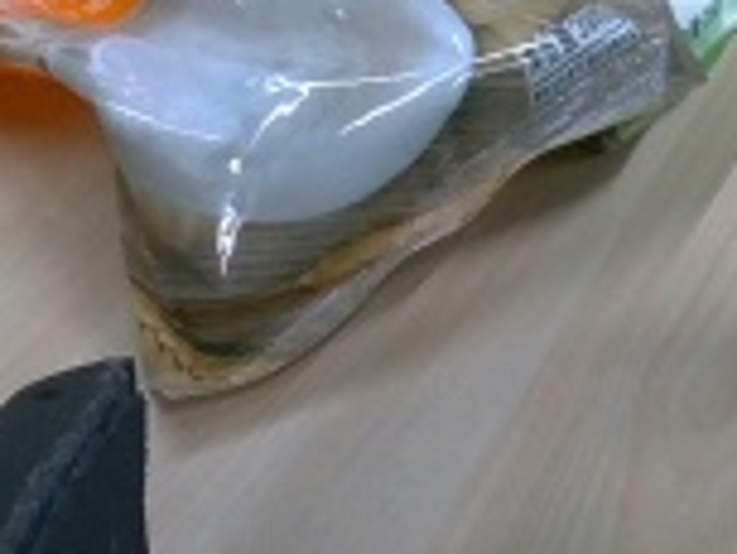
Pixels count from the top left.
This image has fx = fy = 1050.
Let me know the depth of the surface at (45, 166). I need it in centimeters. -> 25.1 cm
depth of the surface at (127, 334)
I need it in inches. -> 8.5 in
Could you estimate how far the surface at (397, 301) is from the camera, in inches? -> 9.0 in
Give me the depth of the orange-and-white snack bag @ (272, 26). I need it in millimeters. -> 235 mm
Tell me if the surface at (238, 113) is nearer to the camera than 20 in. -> yes
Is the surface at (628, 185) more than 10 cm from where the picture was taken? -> yes
